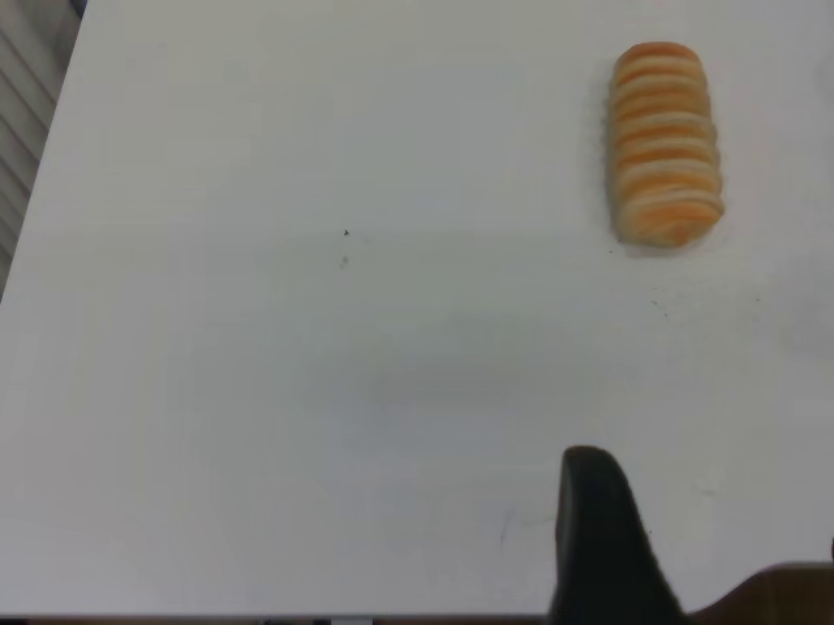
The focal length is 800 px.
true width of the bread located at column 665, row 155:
0.06 m
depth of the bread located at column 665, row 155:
0.47 m
